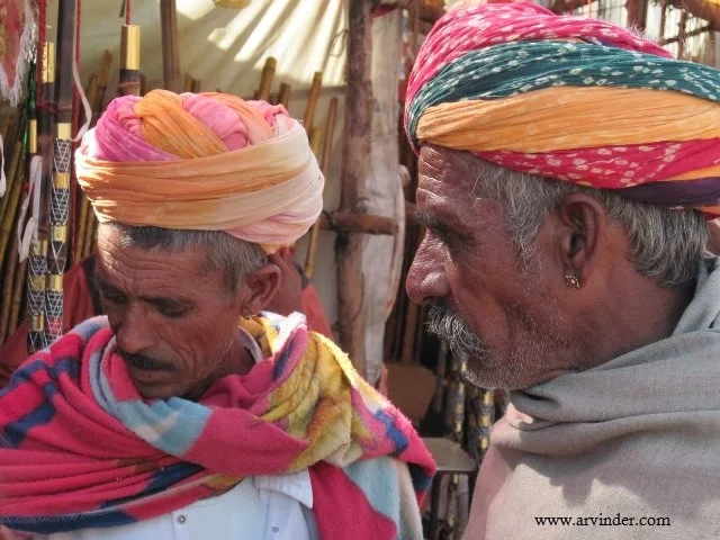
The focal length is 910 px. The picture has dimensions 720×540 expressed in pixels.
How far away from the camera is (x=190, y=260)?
78.1 inches

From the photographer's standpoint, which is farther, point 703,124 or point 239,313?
point 239,313

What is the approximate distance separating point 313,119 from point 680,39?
5.67 ft

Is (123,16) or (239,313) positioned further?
(123,16)

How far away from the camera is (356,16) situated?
425 centimetres

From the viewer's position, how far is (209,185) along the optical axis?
195 cm

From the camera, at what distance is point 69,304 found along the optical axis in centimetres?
304

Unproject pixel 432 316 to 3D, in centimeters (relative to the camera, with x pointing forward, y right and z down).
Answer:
(168, 13, 9)

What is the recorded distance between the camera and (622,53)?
1483mm

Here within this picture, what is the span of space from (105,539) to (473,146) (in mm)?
1141

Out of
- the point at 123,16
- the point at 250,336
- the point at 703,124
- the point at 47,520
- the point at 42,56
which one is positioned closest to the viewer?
the point at 703,124

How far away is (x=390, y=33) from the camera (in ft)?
14.3

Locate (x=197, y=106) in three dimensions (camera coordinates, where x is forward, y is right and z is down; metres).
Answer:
(2.02, -0.36, -0.36)

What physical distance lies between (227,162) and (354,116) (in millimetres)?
2407

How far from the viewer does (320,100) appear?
4559mm

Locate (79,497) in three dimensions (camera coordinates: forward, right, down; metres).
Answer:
(1.91, -0.59, 0.48)

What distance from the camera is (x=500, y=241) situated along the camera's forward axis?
155cm

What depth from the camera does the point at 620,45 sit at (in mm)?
1548

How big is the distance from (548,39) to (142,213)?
926mm

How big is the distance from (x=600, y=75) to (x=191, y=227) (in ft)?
3.08

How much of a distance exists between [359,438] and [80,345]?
0.69 metres

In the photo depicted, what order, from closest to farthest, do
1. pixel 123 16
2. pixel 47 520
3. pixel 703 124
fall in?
pixel 703 124 → pixel 47 520 → pixel 123 16

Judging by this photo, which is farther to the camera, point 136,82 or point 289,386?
point 136,82
